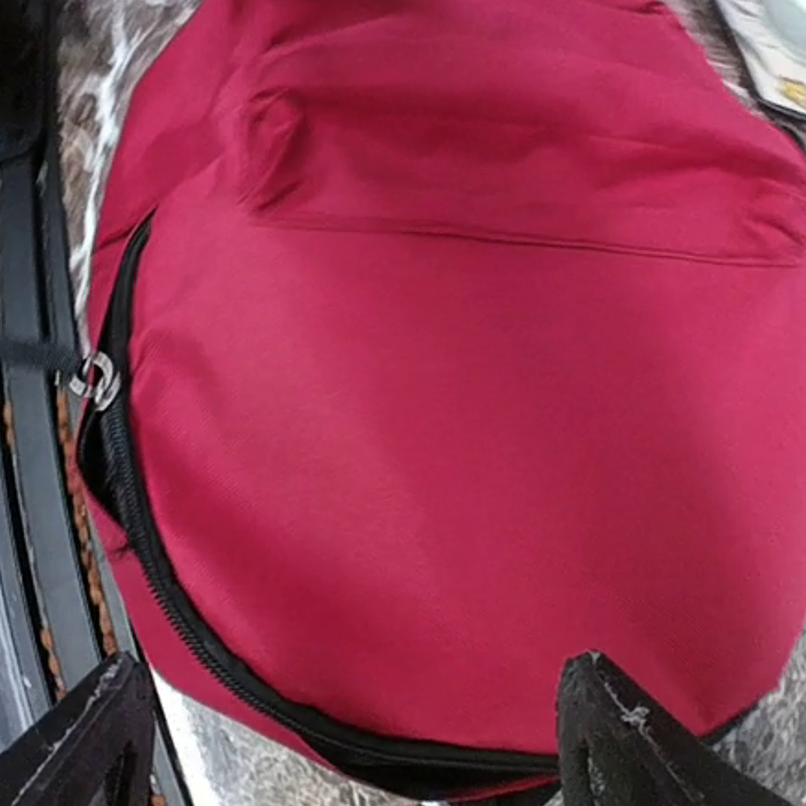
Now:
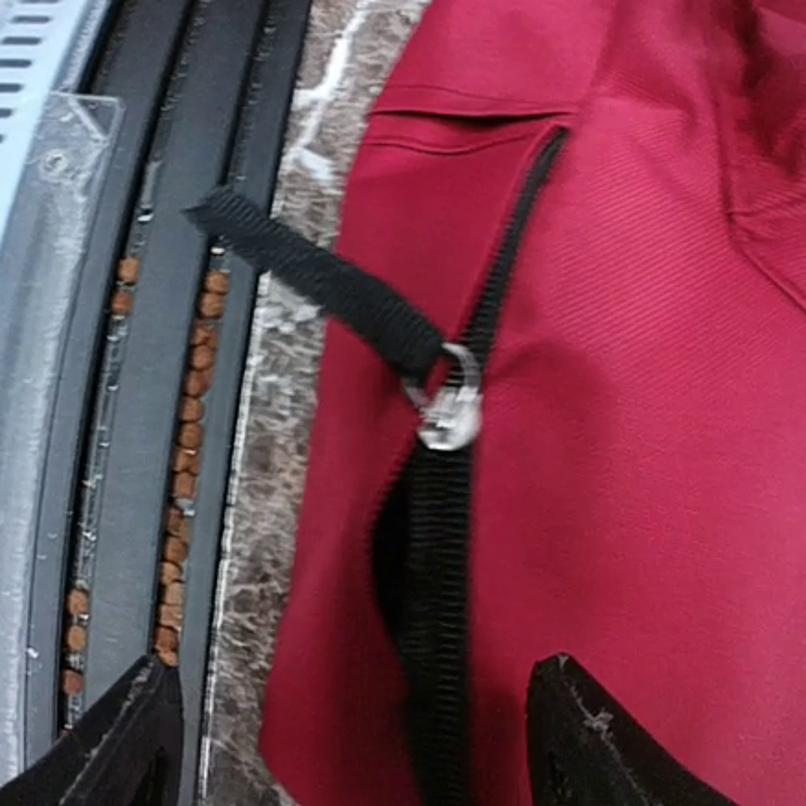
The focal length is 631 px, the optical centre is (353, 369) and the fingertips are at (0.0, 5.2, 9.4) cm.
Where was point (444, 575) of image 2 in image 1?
[123, 477]
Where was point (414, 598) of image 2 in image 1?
[117, 500]
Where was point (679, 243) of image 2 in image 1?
[218, 240]
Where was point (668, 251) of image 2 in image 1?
[212, 248]
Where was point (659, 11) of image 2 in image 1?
[222, 88]
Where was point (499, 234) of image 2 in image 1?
[113, 290]
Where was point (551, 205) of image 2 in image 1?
[146, 259]
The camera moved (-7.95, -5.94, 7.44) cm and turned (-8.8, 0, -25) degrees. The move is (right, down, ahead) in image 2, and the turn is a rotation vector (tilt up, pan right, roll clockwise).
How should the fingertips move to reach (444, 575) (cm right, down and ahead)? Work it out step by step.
Same point in image 1: (123, 477)
Lens distortion: too large to triangulate
Estimated depth ≈ 9.6 cm
Right of the camera ≈ 1.5 cm
Down from the camera ≈ 3.3 cm
From the fingertips = (right, down, depth) - fingertips = (1.5, 3.3, 9.6) - (0.0, 5.2, 9.4) = (1.5, -1.9, 0.2) cm
Is that point where the fingertips would close? maybe
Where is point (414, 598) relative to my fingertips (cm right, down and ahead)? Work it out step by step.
Same point in image 1: (117, 500)
Lens distortion: noticeable, but triangulation still works here
Corrected for the turn = (117, 500) rotated by (8.8, 0, 25) degrees = (106, 294)
Disparity in x = 106 - 414 = -308 px
Pixels from centre = 106 - 353 = -247 px
Depth = (focal length × move right - pixels from centre × move ahead) / disparity = (631 × (-7.95) - (-247) × 7.44) / (-308) = (-5016.45 - (-1837.68)) / (-308) = -3178.77 / (-308) = 10.3 cm
Right of the camera ≈ 1.1 cm
Down from the camera ≈ 3.9 cm
From the fingertips = (right, down, depth) - fingertips = (1.1, 3.9, 10.3) - (0.0, 5.2, 9.4) = (1.1, -1.3, 0.9) cm
Is that point where the fingertips would close? maybe
